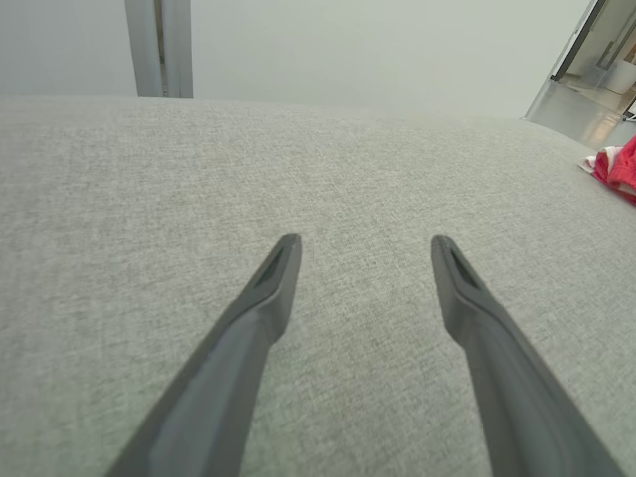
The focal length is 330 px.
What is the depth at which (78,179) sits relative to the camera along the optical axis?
0.485 feet

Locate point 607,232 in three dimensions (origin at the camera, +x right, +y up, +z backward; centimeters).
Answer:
(21.5, 0.4, -21.2)

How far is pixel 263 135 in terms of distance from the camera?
0.703 feet

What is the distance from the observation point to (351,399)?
9.8 centimetres

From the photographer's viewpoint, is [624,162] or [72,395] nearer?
[72,395]

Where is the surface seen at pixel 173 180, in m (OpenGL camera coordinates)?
(-0.067, 0.027, -0.158)

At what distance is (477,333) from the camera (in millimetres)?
69

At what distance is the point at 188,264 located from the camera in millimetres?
123

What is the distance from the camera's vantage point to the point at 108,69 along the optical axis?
0.45 meters

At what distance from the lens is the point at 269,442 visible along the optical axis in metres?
0.09

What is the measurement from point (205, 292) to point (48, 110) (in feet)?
0.56

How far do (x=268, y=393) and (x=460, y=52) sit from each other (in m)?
0.83

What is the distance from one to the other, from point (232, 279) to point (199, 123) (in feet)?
0.44

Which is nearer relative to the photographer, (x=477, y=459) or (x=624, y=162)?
(x=477, y=459)

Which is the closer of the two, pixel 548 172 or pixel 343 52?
pixel 548 172

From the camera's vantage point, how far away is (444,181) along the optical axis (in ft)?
0.69

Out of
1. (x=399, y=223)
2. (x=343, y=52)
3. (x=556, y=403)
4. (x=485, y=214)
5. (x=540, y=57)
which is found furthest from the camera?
(x=540, y=57)

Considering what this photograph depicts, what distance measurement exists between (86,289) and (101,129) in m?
0.12

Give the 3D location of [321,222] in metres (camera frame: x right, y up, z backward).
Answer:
(0.002, 0.007, -0.154)

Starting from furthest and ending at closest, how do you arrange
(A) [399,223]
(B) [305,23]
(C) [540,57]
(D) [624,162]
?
(C) [540,57]
(B) [305,23]
(D) [624,162]
(A) [399,223]

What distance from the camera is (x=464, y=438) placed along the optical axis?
0.310 feet

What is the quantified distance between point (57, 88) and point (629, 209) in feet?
2.24

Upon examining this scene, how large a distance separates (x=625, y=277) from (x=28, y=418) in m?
0.28
